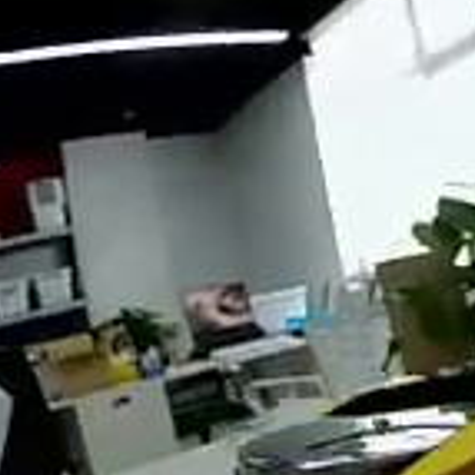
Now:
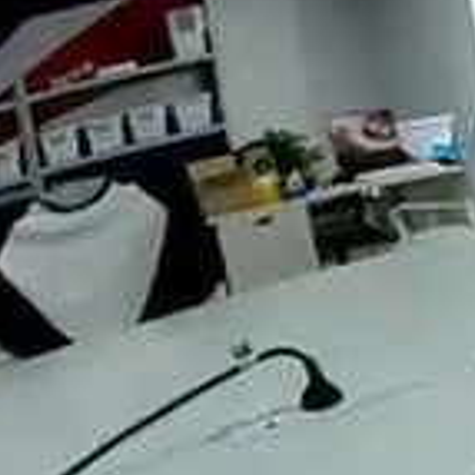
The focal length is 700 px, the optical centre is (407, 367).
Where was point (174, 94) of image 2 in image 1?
[35, 269]
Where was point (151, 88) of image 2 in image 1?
[13, 261]
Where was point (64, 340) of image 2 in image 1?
out of view
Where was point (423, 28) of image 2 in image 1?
[276, 198]
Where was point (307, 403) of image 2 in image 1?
out of view
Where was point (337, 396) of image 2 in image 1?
out of view
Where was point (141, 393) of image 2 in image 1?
out of view
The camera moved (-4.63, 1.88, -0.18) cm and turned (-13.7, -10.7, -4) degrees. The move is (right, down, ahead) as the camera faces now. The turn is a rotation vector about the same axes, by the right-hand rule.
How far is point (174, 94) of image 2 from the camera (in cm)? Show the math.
Same point in image 1: (35, 269)
Lens distortion: too large to triangulate
Estimated depth ≈ 471.6 cm
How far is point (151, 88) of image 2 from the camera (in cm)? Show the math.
Same point in image 1: (13, 261)
Lens distortion: too large to triangulate
Estimated depth ≈ 464.5 cm
